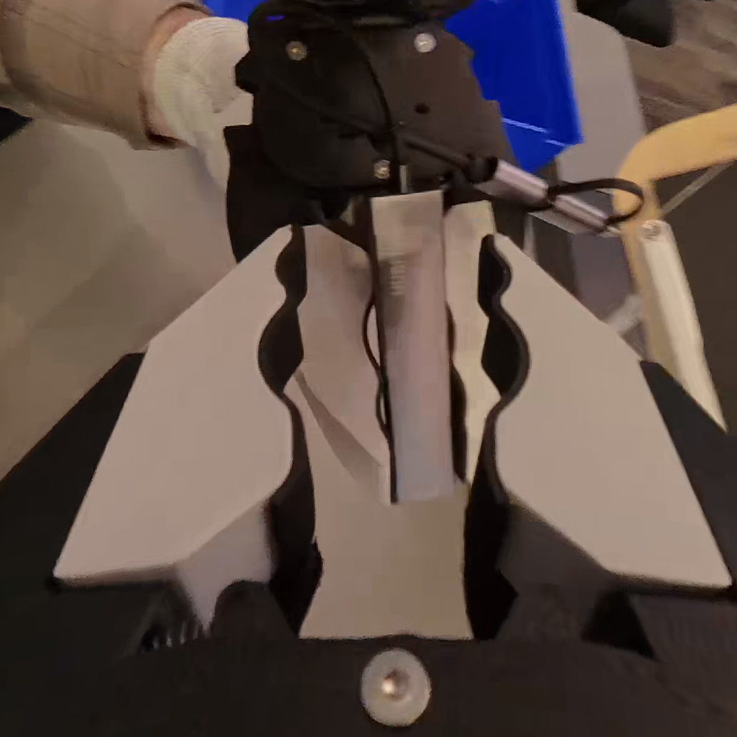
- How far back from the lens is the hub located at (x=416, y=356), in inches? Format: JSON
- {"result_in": 6.8}
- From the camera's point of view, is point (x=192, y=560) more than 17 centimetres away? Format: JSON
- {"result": false}
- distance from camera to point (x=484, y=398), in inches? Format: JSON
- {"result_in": 7.3}
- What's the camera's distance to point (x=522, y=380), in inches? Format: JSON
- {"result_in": 3.6}
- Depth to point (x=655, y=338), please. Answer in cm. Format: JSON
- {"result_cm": 31.8}
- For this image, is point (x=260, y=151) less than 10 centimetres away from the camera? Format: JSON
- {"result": false}
